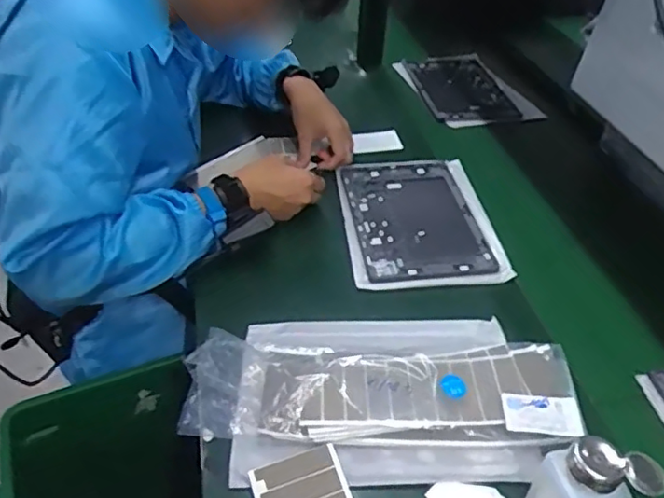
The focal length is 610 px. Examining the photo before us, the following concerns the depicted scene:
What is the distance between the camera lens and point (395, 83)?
3.897 feet

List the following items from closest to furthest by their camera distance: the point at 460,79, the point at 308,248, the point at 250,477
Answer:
the point at 250,477 → the point at 308,248 → the point at 460,79

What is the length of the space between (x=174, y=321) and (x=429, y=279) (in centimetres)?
38.2

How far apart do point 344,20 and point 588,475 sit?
1.143 meters

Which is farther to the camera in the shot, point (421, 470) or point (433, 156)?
point (433, 156)

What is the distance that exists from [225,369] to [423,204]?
404mm

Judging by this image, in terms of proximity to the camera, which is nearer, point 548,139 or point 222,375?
point 222,375

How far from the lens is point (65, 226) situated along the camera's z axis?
25.44 inches

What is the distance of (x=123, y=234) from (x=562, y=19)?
1393mm

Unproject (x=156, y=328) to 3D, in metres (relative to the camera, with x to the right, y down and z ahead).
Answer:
(-0.254, 0.115, 0.879)

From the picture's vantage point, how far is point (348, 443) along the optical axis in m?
0.571

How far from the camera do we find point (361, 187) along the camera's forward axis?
2.978 feet

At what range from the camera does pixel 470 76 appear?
4.065 feet

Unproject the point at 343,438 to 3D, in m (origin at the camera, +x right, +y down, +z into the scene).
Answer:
(0.011, 0.178, 0.570)

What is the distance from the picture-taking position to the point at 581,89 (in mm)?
1018

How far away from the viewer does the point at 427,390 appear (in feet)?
1.919

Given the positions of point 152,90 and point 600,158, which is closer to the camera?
point 152,90

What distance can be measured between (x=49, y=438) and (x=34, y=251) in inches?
12.55

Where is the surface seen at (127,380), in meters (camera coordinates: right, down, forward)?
(-0.285, 0.184, 0.848)

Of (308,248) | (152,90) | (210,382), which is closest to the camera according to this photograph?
(210,382)

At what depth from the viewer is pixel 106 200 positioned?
681mm

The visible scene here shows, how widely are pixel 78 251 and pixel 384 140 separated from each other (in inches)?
21.45

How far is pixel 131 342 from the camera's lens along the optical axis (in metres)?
0.871
